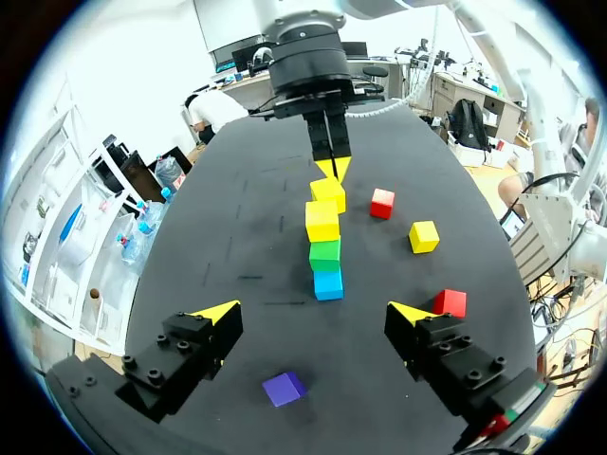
Ignore everything else; how wide is the green cube at (325, 253)? No need to be exact. Answer in a sentence. Width-wise, the green cube at (325, 253) comes in at 30 mm.
Quick one: the red cube at (382, 203) or the purple cube at (285, 389), which is farther out from the camera? Answer in a sentence. Checking the purple cube at (285, 389) against the red cube at (382, 203), the farther from the camera turns out to be the red cube.
